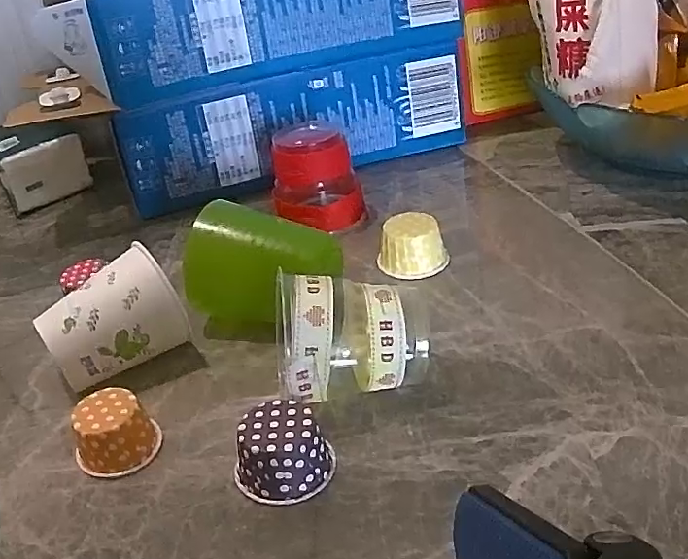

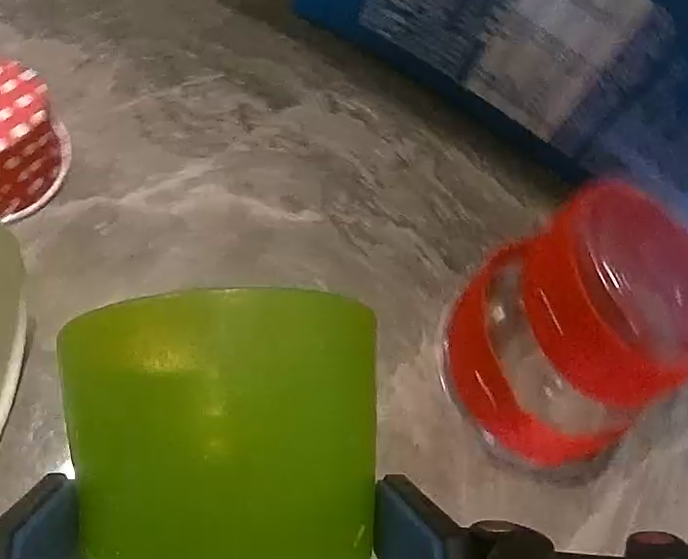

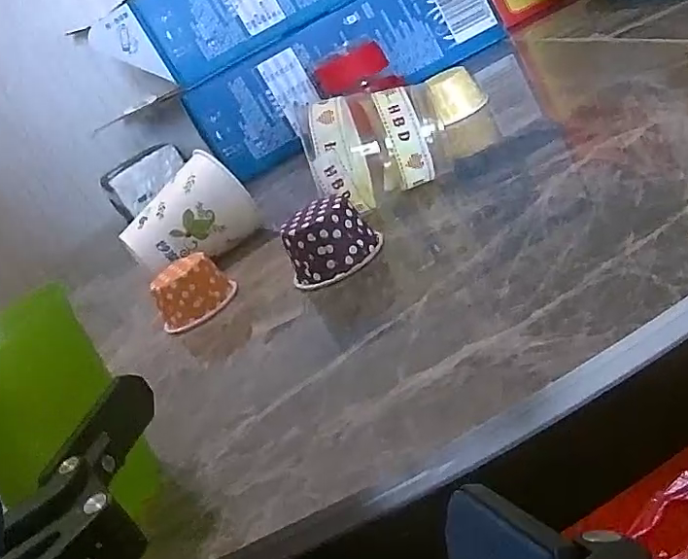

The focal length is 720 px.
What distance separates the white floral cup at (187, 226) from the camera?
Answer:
0.434 metres
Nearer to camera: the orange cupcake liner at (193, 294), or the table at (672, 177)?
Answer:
the table
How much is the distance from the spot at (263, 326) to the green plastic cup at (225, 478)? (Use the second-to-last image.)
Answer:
0.025 metres
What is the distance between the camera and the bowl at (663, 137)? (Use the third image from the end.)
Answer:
0.478 metres
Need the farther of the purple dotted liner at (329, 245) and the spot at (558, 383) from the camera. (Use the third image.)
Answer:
the purple dotted liner at (329, 245)
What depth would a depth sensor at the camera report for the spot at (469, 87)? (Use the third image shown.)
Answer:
0.471 metres
